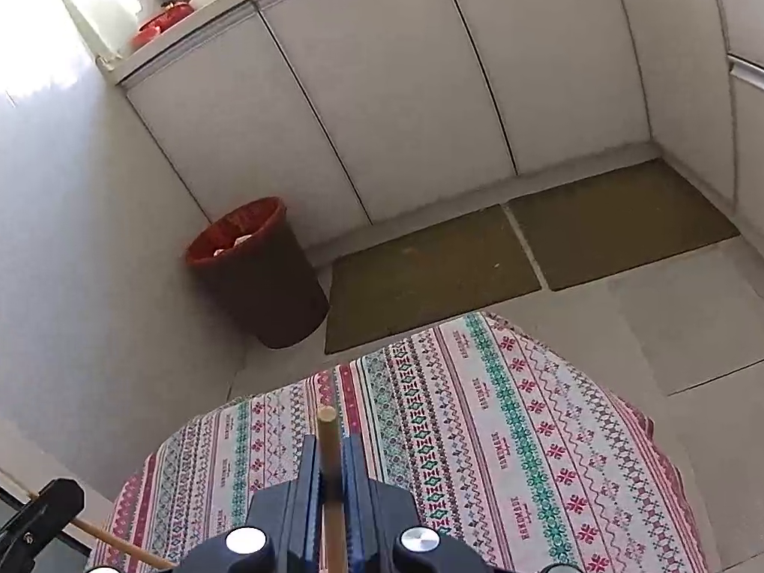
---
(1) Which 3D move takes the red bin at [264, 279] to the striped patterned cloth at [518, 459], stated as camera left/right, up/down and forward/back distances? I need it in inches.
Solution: right 12.5 in, down 9.3 in and back 24.7 in
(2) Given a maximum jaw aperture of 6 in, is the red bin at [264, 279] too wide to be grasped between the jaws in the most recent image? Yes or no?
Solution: yes
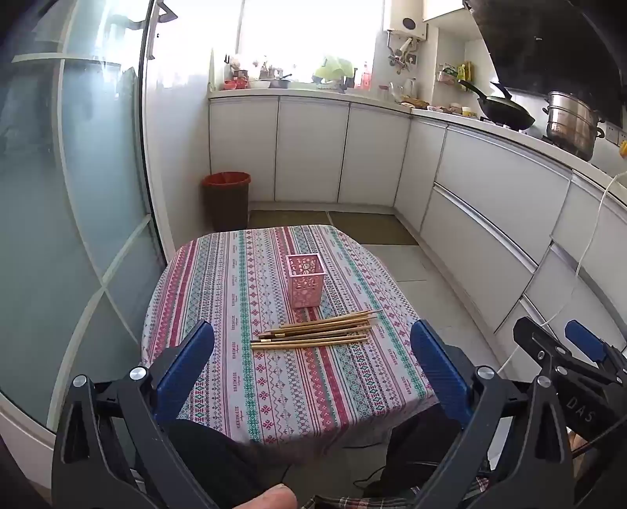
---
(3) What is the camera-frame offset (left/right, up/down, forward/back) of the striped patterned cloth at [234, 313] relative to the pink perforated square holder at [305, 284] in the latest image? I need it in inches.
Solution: left 6.3 in, down 2.7 in and forward 0.2 in
